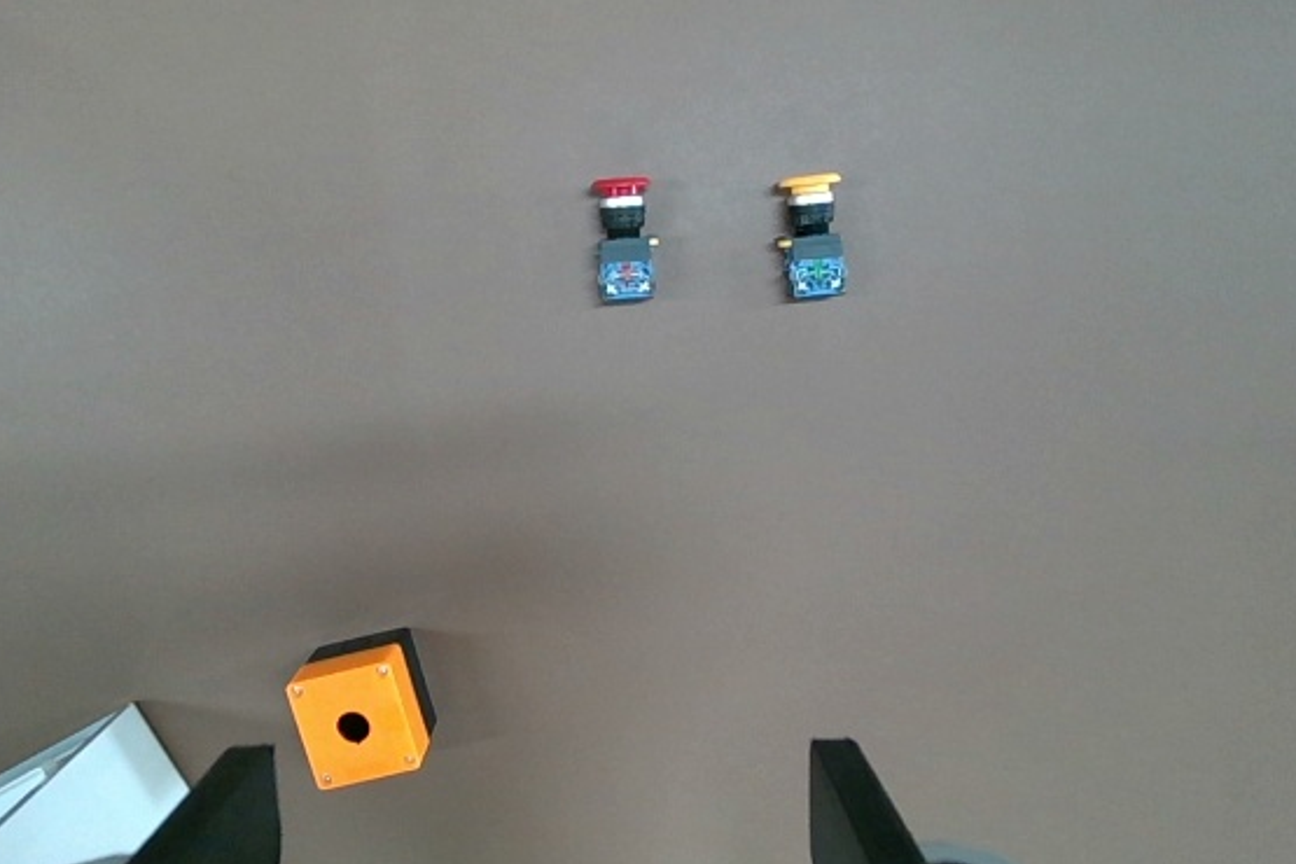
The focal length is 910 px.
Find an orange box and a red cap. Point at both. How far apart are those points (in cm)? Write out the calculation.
Orange box: pixel (360, 704), depth ≈ 58.9 cm
Red cap: pixel (622, 185), depth ≈ 56.9 cm
Offset across the image ≈ 37.4 cm
Depth offset = 58.9 - 56.9 = 2.0 cm
Straight-line distance = sqrt(offset across the image^2 + depth offset^2) = sqrt(37.4^2 + 2.0^2) = 37.5 cm
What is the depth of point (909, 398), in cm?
61.4
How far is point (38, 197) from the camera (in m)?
0.599
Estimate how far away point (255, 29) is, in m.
0.581
